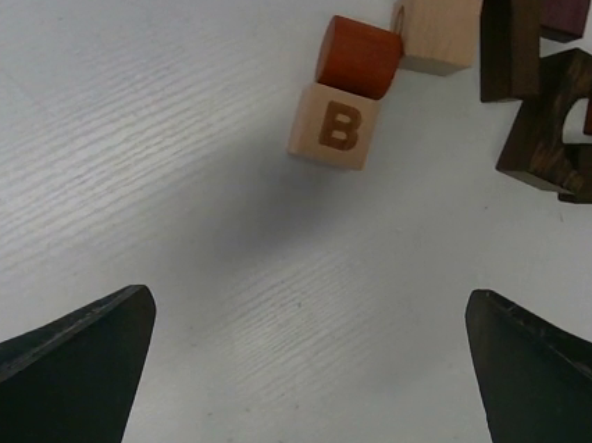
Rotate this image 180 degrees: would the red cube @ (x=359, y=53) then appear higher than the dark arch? no
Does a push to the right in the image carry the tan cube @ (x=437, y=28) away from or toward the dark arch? toward
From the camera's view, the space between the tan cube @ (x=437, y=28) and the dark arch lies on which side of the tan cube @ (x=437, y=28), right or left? right
